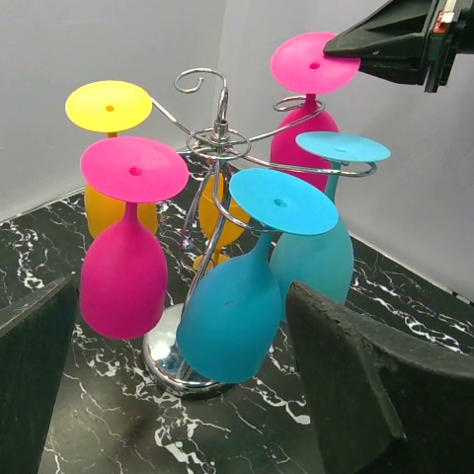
How far past the fingertips, in the pointing direction, is the pink disc at (300,64)?
~0.259 m.
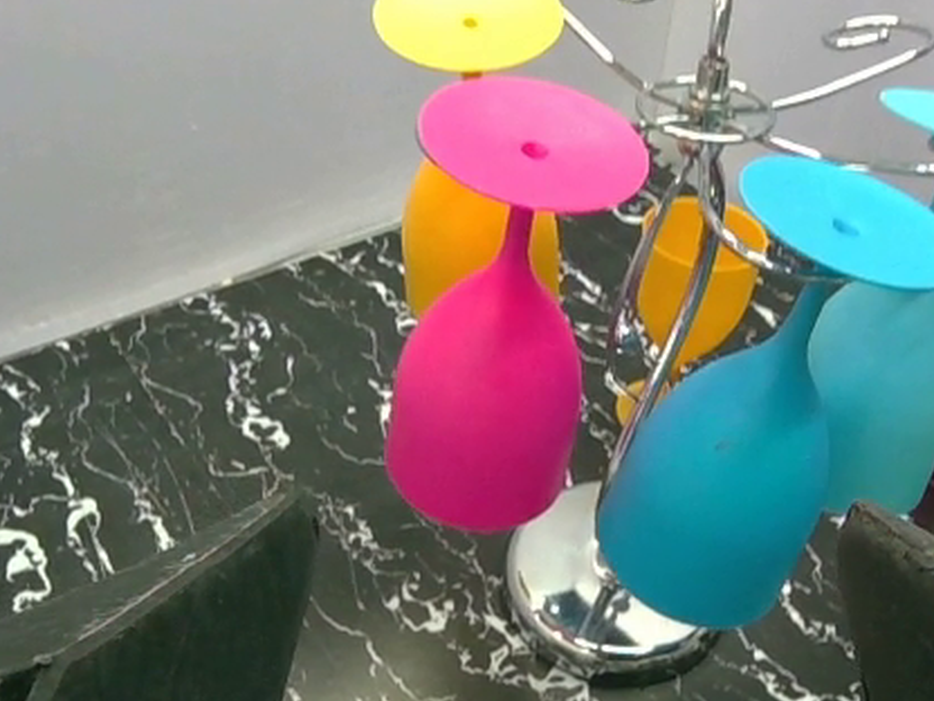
How far past the fingertips, in the pointing direction, is the pink disc at (533,142)?
~0.171 m.
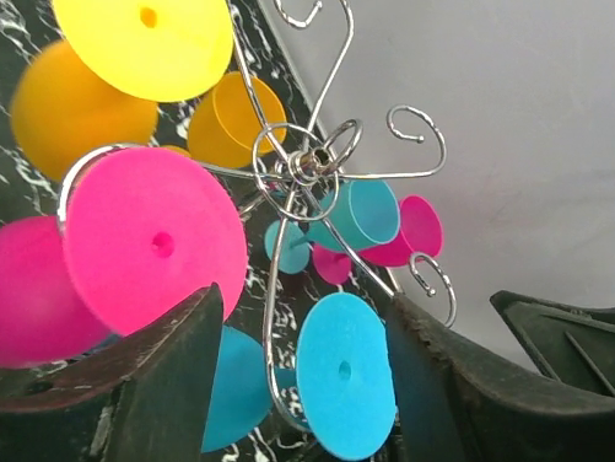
How far past the fingertips, in the pointing direction, is the thin yellow disc at (140,9)?
~0.119 m.
